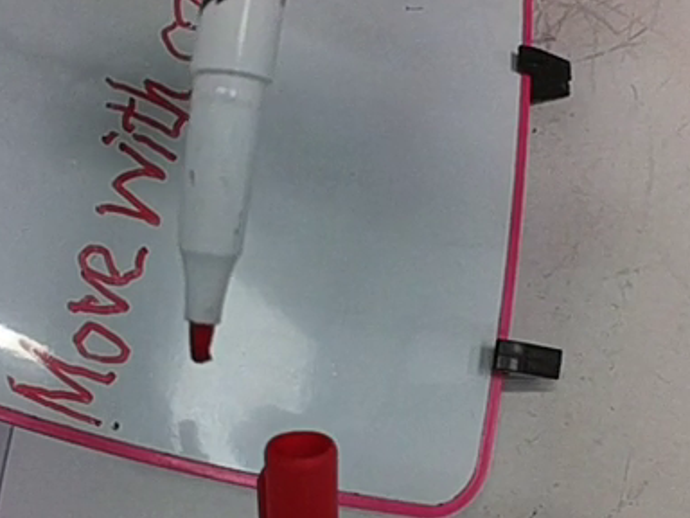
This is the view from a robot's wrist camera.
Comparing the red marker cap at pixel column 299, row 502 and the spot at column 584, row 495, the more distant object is the spot at column 584, row 495.
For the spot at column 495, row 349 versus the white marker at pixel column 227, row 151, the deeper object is the spot at column 495, row 349.
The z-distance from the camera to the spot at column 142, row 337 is 216 millimetres.
